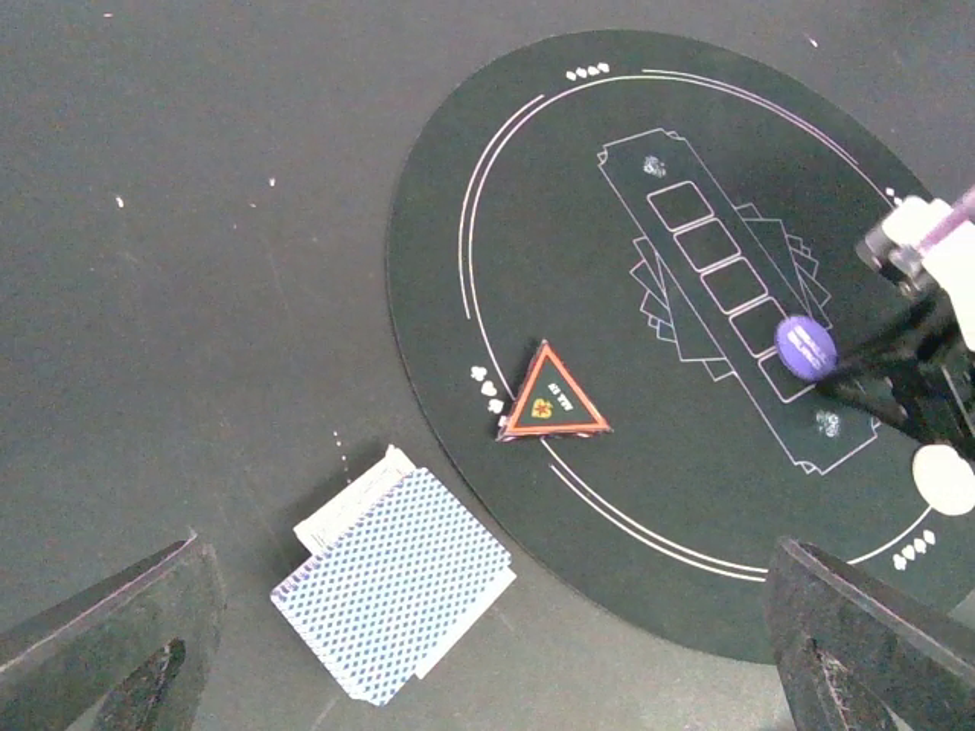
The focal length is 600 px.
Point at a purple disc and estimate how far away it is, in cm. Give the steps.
Pixel: (803, 343)
Opposite edges: (790, 317), (821, 378)
Apparent size = sqrt((821 - 790)^2 + (378 - 317)^2) = 68 px
Actual size: about 4.6 cm
Distance from the camera = focal length * actual size / apparent size = 600 * 4.6 / 68 = 40.6 cm
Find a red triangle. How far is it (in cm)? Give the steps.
Pixel: (553, 407)
Opposite edges: (503, 440), (578, 385)
Apparent size = sqrt((578 - 503)^2 + (440 - 385)^2) = 93 px
Actual size: about 5.5 cm
Distance from the camera = focal length * actual size / apparent size = 600 * 5.5 / 93 = 35.5 cm
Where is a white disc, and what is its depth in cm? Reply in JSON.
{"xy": [942, 475], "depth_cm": 40.2}
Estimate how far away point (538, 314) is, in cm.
37.7
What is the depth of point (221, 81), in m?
0.386
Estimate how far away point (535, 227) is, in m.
0.401
